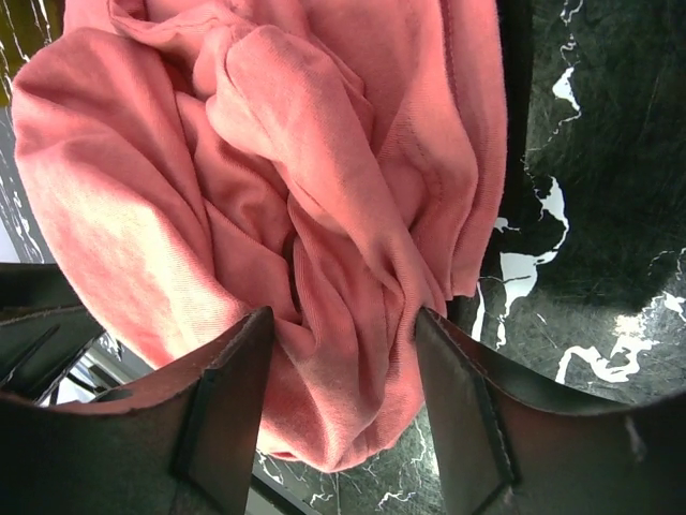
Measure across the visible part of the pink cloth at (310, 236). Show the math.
Real span ~ 16.2 cm
Edge pixels: (45, 236), (489, 236)
Apparent span = 489 - 45 = 444 px
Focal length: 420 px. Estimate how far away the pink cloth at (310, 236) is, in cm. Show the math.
Depth = focal length * real span / apparent span = 420 * 16.2 / 444 = 15.3 cm
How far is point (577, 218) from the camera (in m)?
0.13
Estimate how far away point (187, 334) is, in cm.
15.0
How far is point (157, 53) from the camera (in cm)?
16.2
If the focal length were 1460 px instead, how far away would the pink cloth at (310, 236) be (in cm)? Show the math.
Depth = focal length * real span / apparent span = 1460 * 16.2 / 444 = 53.3 cm
